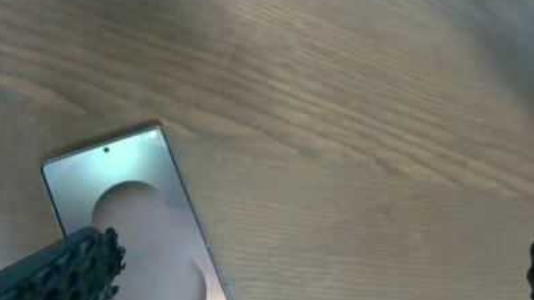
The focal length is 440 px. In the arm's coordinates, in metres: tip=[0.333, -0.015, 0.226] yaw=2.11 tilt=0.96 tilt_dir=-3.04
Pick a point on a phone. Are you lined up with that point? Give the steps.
Phone: pixel (114, 183)
Spot straight below the gripper: (133, 266)
Offset right in the image ≈ -0.020 m
Offset up in the image ≈ 0.050 m
Image right, in the arm's axes = (cos(yaw), sin(yaw)) = (cos(2.11), sin(2.11)) = (-0.513, 0.858)
Image up, in the arm's axes = (-sin(yaw), cos(yaw)) = (-0.858, -0.513)
Move = offset right × image right + offset up × image up = -0.020 × (-0.513, 0.858) + 0.050 × (-0.858, -0.513) = (-0.033, -0.043) m
New position = tip + move = (0.333, -0.015) + (-0.033, -0.043) = (0.300, -0.058) m
Distance to move = √((-0.033)² + (-0.043)²) = 0.054 m
Lined up (within 0.02 m)? 0.054 ≥ 0.02, so no
